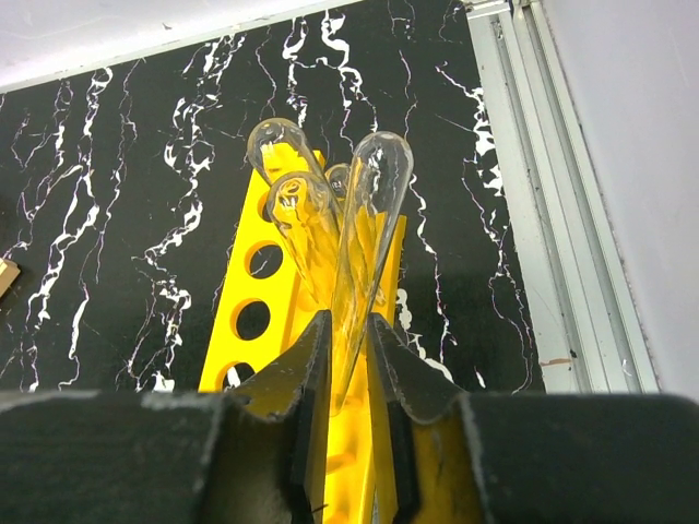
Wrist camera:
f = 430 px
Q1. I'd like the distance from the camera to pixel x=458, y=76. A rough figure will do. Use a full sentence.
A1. Looking through the camera, pixel x=458, y=76 is about 35 centimetres away.

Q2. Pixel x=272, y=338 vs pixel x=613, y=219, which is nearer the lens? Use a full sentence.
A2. In the depth comparison of pixel x=272, y=338 and pixel x=613, y=219, the closer one is pixel x=272, y=338.

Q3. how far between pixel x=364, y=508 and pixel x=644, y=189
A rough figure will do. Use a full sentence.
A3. Measured point to point, pixel x=364, y=508 and pixel x=644, y=189 are 27 centimetres apart.

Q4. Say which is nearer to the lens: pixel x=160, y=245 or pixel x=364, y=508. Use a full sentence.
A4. Comparing pixel x=160, y=245 with pixel x=364, y=508, the nearer to the camera is pixel x=364, y=508.

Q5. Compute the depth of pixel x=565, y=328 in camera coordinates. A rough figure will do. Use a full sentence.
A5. Pixel x=565, y=328 sits 28 centimetres from the camera.

